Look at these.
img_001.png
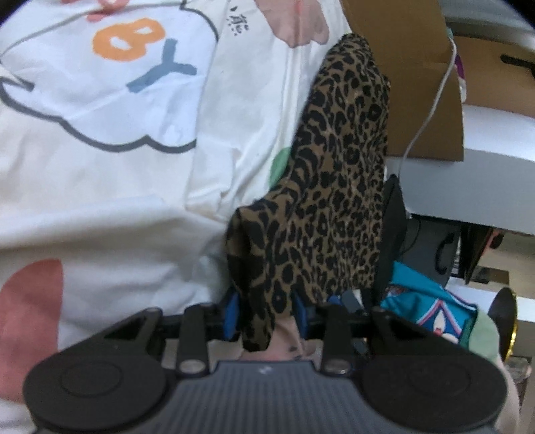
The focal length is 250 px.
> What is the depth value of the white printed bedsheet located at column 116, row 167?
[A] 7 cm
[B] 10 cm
[B] 10 cm
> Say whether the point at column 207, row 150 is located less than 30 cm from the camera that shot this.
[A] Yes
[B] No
[A] Yes
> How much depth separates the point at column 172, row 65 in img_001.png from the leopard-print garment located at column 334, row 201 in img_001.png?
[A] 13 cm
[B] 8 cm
[A] 13 cm
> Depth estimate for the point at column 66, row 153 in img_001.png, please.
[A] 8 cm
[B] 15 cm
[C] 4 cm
[A] 8 cm
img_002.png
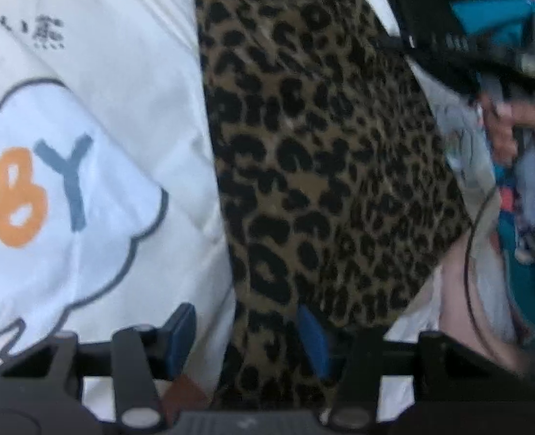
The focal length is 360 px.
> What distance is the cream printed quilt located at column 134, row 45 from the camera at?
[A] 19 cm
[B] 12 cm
[A] 19 cm
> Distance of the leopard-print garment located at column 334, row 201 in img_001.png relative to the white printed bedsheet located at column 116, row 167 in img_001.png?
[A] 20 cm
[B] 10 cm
[A] 20 cm
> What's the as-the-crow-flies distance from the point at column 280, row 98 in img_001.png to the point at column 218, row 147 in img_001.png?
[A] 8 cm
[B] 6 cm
[A] 8 cm
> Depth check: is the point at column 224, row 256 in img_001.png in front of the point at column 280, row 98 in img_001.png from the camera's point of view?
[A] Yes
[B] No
[A] Yes
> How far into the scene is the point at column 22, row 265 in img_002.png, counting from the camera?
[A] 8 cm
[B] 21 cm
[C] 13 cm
[C] 13 cm
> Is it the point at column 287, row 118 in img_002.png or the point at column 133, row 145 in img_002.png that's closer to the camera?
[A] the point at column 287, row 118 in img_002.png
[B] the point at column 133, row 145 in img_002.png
[B] the point at column 133, row 145 in img_002.png
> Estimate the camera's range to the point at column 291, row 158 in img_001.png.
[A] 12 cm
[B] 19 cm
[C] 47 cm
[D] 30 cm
[B] 19 cm
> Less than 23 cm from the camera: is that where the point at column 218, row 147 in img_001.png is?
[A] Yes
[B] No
[A] Yes
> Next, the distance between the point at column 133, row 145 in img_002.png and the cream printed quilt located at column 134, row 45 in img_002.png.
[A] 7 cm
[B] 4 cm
[A] 7 cm
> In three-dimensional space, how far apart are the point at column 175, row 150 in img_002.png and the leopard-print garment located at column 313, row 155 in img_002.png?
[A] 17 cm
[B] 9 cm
[B] 9 cm
